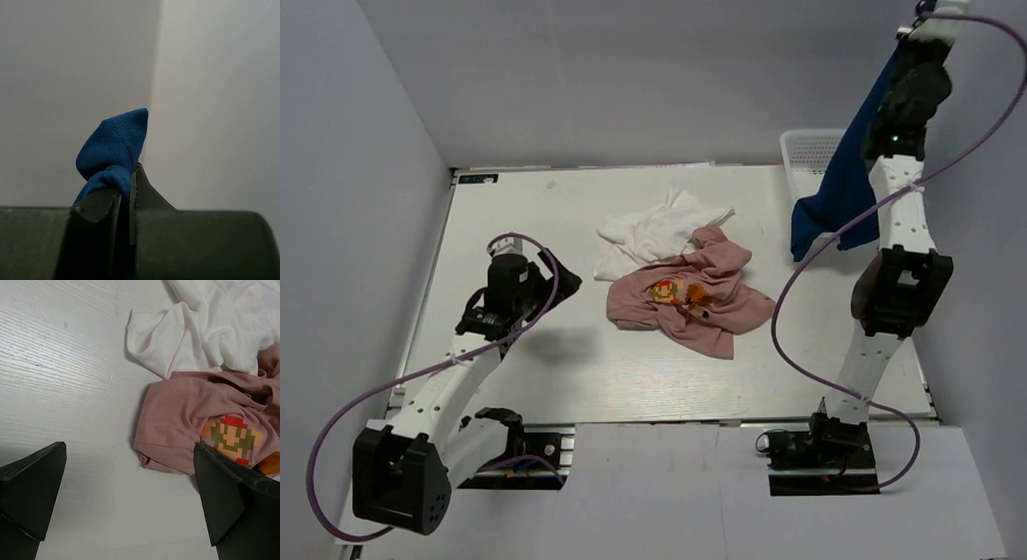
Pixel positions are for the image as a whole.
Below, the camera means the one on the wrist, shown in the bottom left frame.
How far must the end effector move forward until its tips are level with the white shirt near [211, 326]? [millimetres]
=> approximately 217 millimetres
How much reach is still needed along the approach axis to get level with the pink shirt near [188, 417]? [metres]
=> approximately 0.115 metres
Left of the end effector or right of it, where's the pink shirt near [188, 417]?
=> right
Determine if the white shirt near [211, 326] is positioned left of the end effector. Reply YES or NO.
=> NO
